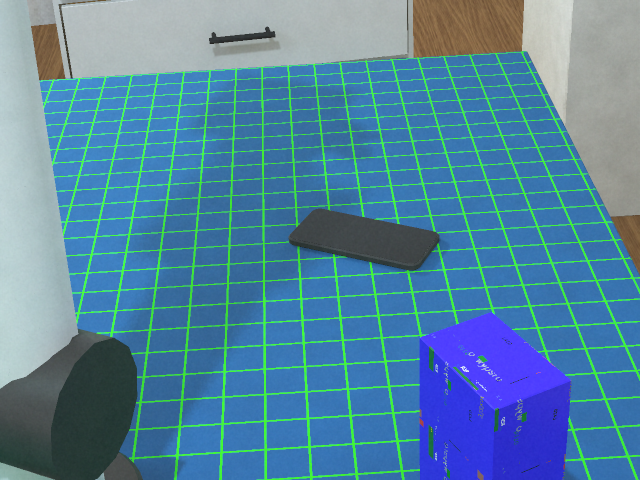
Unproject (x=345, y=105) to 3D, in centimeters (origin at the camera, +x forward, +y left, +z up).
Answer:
(157.9, -3.4, 17.7)

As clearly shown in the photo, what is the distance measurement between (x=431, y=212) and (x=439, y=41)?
2.34 meters

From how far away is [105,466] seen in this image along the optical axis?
86.7cm

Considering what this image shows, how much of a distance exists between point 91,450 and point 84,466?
12 mm

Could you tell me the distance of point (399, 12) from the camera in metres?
2.16

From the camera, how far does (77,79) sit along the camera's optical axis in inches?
66.67

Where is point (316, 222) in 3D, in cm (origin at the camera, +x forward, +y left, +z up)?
(130.6, 0.4, 1.9)

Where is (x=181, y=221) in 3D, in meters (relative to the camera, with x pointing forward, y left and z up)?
(1.337, 0.154, 0.021)

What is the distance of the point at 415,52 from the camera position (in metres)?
3.52

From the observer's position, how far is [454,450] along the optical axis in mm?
837

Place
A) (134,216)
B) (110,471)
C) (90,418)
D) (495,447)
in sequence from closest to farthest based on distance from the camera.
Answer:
1. (495,447)
2. (90,418)
3. (110,471)
4. (134,216)

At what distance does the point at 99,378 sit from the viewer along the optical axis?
2.747ft

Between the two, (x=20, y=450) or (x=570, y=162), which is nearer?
(x=20, y=450)

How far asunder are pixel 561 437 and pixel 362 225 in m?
0.52

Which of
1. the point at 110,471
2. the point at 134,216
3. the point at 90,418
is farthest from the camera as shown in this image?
the point at 134,216

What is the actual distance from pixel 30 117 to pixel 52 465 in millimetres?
237

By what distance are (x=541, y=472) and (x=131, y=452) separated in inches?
14.34

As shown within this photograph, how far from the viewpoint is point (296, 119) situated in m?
1.55

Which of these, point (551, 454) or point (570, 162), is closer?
point (551, 454)

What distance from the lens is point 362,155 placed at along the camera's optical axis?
145.4 cm

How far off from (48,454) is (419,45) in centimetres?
290.0

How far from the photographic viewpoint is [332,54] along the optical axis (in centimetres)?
217.8

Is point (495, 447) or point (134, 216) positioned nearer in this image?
point (495, 447)
